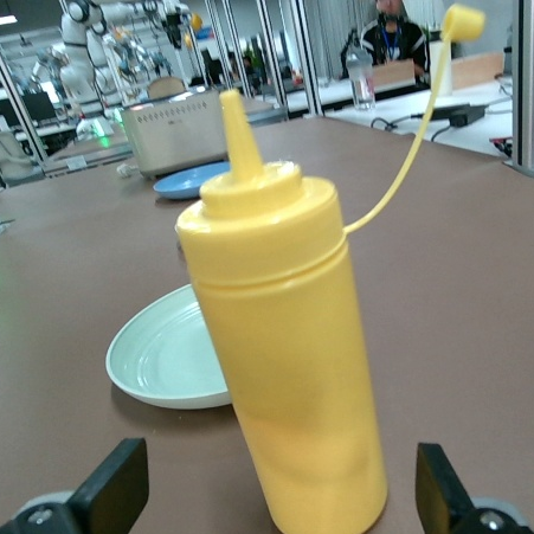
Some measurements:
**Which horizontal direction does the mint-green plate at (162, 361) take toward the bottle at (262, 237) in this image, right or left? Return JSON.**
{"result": "right"}

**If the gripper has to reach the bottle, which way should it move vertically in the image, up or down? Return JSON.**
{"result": "up"}

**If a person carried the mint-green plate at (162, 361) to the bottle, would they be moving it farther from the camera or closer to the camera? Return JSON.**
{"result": "closer"}

